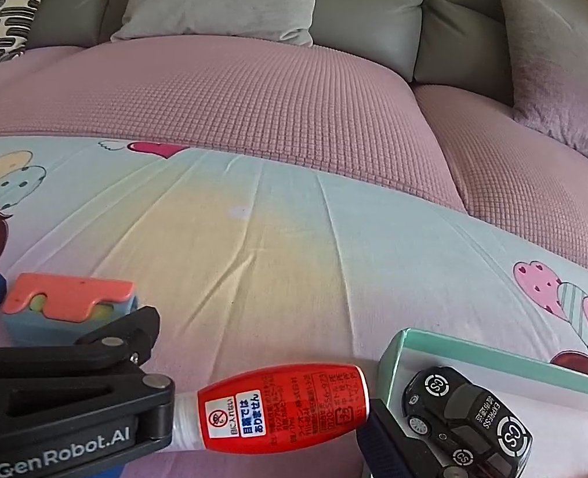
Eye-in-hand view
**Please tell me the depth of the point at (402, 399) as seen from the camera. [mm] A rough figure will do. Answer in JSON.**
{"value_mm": 145}

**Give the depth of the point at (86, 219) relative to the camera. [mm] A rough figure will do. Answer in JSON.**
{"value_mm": 204}

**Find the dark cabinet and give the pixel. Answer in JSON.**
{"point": null}

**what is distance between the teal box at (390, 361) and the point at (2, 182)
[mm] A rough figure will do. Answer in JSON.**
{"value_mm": 313}

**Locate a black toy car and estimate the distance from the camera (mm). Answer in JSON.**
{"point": [465, 419], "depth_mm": 121}

